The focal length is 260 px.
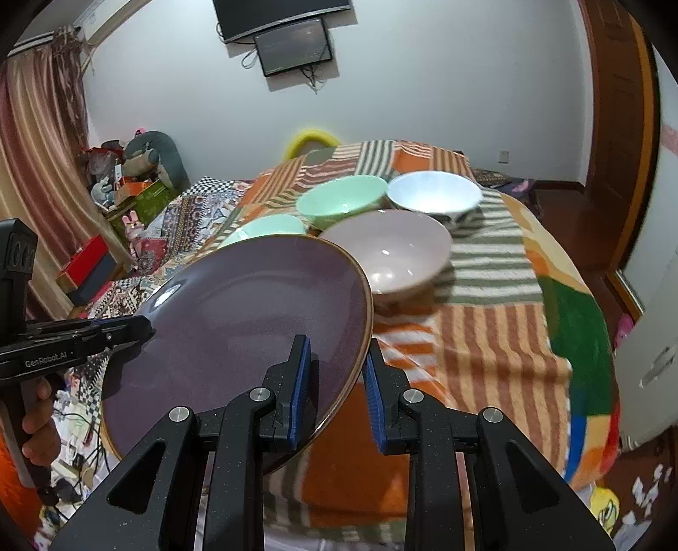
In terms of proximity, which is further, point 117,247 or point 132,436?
point 117,247

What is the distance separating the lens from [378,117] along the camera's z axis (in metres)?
1.348

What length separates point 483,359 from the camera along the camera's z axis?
0.206m

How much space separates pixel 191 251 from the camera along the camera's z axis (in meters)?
0.842

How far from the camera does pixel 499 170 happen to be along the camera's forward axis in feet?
4.898

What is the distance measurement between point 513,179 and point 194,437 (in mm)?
1671

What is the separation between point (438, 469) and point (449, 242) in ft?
0.803

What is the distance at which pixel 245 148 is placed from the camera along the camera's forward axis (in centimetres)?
147.8

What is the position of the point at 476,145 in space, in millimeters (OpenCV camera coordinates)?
(892, -843, 1400)

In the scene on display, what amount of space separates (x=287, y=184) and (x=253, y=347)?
2.308 ft

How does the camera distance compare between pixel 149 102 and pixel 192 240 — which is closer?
pixel 192 240

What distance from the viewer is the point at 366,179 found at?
427 millimetres

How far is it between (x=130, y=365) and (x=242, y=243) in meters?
0.134

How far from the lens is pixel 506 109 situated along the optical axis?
1.196 m

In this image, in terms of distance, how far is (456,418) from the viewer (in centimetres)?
6.9

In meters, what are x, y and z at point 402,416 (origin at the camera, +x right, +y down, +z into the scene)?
(0.020, 0.044, 0.073)

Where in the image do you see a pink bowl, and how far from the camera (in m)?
(392, 249), 0.325 m

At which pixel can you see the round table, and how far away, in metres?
(490, 340), 0.222 metres

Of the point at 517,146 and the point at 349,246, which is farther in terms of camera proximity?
the point at 517,146
